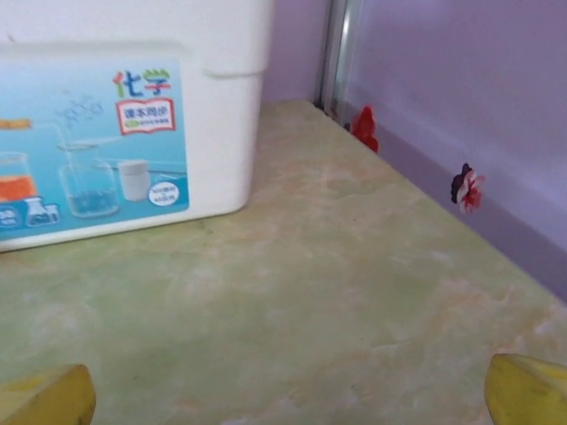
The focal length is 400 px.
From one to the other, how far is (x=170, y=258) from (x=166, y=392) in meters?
0.091

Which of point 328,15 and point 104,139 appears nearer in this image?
point 104,139

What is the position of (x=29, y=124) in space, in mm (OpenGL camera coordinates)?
(-126, 43, -194)

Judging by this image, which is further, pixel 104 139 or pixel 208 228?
pixel 208 228

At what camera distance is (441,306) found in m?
0.229

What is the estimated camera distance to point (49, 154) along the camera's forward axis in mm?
207

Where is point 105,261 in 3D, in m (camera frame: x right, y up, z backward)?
(-0.109, -0.030, -0.240)

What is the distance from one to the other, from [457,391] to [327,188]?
0.604 ft

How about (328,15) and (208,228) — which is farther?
(328,15)

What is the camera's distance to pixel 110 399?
6.67 inches

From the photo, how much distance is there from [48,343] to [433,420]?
186mm

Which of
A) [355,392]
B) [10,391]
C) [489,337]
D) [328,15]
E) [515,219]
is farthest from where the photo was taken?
[328,15]

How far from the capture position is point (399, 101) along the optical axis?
1.471 ft

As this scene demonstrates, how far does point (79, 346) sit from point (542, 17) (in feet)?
1.222

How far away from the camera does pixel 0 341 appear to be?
189 mm

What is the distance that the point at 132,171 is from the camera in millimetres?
231

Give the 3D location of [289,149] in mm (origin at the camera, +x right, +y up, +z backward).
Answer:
(5, 61, -385)

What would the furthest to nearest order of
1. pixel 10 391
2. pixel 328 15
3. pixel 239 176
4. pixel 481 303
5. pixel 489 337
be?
pixel 328 15, pixel 239 176, pixel 481 303, pixel 489 337, pixel 10 391

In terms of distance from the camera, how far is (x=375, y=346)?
0.664 ft

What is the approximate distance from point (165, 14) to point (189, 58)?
0.023m

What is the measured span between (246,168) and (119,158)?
3.18 inches

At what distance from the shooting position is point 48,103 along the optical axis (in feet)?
0.629

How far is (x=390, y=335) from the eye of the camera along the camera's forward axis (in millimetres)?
209
